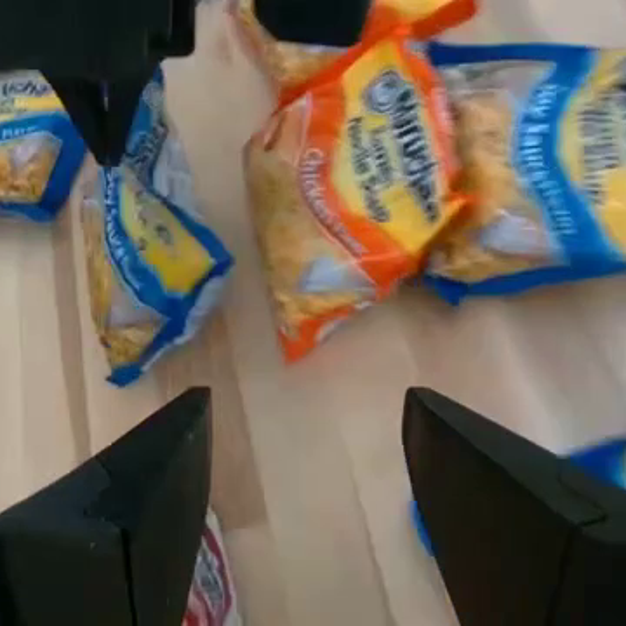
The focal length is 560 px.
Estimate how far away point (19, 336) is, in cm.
35.3
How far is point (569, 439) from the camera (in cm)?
23.8
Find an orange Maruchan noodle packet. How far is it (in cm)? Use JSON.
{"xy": [352, 164], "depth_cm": 27.6}
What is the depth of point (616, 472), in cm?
19.3
